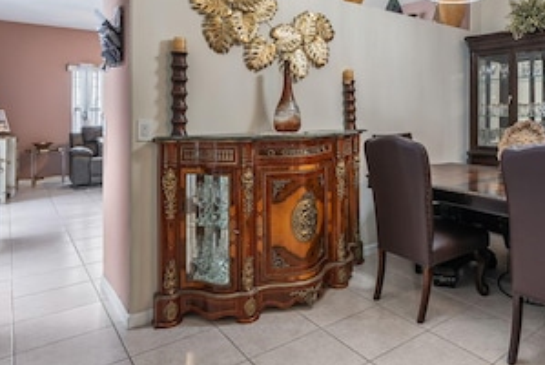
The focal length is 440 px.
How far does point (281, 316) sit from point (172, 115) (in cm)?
133

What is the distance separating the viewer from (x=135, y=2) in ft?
8.65

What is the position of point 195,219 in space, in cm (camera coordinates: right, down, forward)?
(-38, 19, 278)

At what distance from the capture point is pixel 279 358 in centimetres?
232

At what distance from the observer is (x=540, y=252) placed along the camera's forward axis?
1768 millimetres

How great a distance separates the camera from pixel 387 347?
2.28 metres

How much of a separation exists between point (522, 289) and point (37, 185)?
7.99 metres

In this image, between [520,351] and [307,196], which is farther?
[307,196]

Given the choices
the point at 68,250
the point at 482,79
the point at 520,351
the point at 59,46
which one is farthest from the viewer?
the point at 59,46

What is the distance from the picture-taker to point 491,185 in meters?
2.39

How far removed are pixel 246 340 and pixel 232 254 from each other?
462mm

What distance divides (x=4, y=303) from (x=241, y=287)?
1.60 metres

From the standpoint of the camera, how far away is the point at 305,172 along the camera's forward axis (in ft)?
9.07

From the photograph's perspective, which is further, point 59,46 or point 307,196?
point 59,46

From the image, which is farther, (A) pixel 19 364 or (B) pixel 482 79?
(B) pixel 482 79

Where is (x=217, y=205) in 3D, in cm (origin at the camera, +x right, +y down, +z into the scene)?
(-26, 11, 275)

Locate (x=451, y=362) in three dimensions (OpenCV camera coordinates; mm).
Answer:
(862, 853, 2076)

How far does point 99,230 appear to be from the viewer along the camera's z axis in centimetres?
520

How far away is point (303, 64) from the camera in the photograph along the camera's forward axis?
3.14m

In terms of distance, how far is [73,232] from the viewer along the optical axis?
17.1 ft

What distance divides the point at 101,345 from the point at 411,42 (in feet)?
10.0

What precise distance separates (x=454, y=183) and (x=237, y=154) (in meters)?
1.28

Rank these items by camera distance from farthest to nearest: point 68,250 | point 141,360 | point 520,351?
point 68,250, point 141,360, point 520,351
